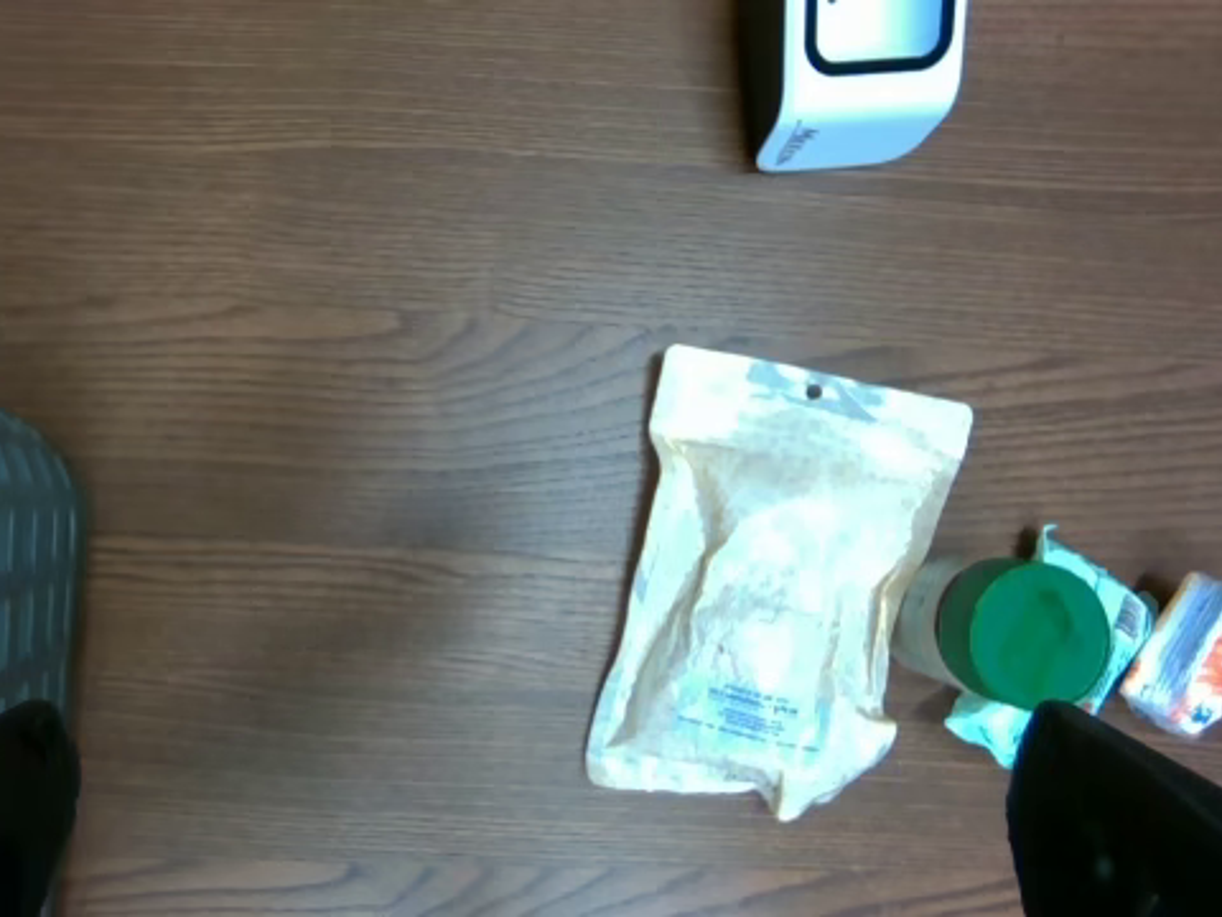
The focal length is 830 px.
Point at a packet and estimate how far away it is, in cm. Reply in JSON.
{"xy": [808, 457], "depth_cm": 42.0}
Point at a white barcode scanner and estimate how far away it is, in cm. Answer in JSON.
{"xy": [854, 62], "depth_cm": 38.5}
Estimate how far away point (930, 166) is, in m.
0.455
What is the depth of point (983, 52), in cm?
46.0
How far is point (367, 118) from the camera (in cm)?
43.5
